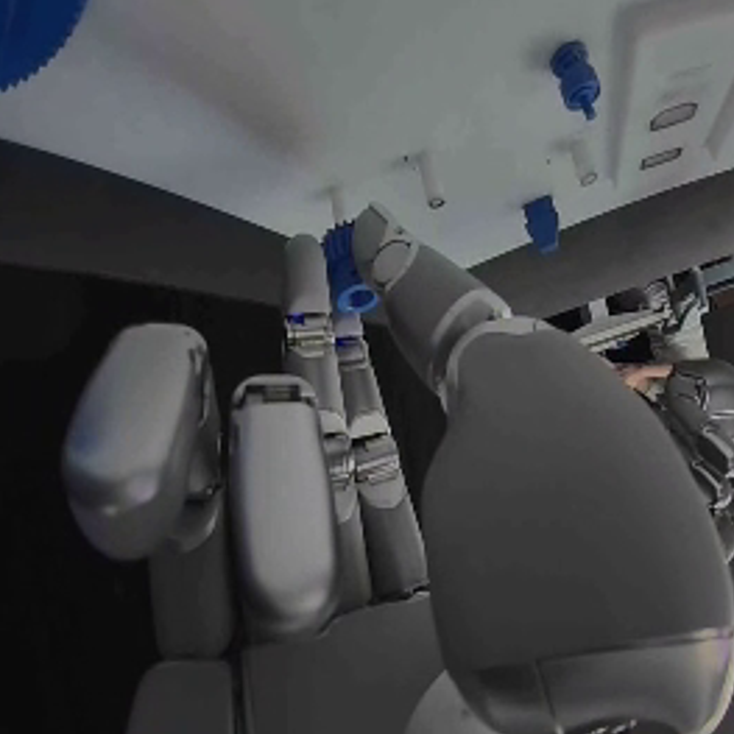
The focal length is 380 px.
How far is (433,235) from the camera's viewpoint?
0.221 meters

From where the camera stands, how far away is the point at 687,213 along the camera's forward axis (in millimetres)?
254

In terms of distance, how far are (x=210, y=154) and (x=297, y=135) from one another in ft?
0.101

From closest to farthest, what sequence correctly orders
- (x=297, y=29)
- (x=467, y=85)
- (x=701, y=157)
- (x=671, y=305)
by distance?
(x=297, y=29)
(x=467, y=85)
(x=701, y=157)
(x=671, y=305)

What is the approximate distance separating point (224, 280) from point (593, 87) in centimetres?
21.3

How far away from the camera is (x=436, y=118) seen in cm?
12.8

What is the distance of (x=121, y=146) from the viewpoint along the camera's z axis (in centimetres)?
10.3

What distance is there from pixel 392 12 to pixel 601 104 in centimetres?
10.0

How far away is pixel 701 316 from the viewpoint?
102.2 centimetres

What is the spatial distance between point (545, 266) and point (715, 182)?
174mm

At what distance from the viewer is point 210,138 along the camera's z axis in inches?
4.46

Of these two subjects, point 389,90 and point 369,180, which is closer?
point 389,90

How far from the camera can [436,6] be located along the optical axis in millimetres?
84

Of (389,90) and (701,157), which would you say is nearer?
(389,90)

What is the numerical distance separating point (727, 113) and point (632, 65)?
0.088 meters

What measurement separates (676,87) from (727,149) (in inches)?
3.89

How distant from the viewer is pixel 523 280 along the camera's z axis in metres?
0.368

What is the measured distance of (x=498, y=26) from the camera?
0.299 feet

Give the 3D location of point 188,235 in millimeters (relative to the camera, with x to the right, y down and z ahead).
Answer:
(-89, -51, 173)

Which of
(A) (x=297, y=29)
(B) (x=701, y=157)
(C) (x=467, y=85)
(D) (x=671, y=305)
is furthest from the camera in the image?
(D) (x=671, y=305)

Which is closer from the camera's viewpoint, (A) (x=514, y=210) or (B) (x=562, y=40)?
(B) (x=562, y=40)

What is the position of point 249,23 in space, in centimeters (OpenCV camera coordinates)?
(-3.2, -6.9, 8.0)

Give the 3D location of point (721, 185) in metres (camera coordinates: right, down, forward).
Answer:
(0.286, -0.127, 0.206)
